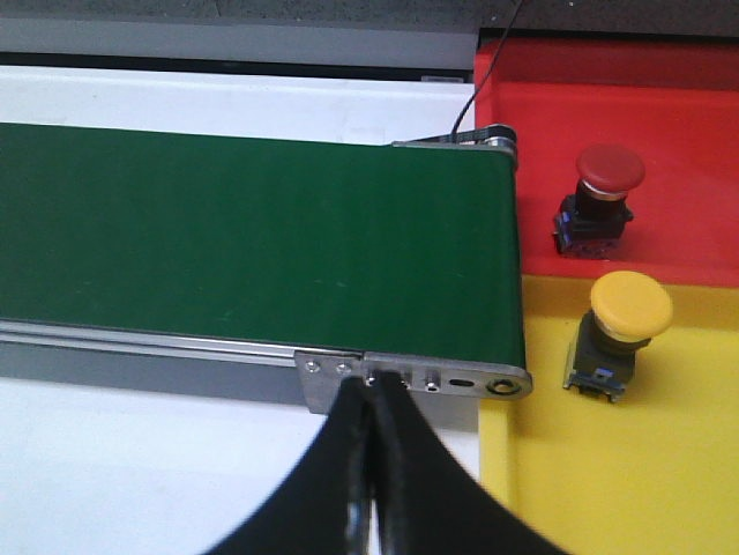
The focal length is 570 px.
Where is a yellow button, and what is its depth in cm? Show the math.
Position in the image: (632, 306)
Endpoints: (597, 319), (664, 290)
Apparent span = √((664 - 597)² + (319 - 290)²) = 73 px
Actual span ≈ 3.6 cm
Distance = focal length · actual span / apparent span = 570 · 3.6 / 73 = 28.1 cm
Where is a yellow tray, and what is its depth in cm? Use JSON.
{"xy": [635, 474], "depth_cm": 30.1}
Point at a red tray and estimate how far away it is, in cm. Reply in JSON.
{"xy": [661, 98], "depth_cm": 48.8}
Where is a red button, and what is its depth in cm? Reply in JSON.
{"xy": [609, 168], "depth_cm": 33.1}
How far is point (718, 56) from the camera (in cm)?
47.0
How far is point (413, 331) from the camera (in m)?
0.280
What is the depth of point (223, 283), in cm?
30.2
